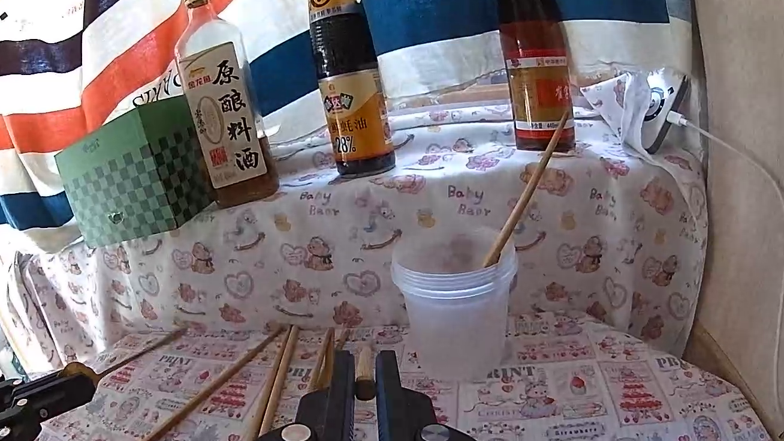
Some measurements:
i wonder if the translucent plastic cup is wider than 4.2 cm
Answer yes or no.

yes

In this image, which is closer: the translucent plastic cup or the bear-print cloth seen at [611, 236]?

the translucent plastic cup

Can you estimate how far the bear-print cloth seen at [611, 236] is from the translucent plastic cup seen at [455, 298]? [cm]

18.1 cm

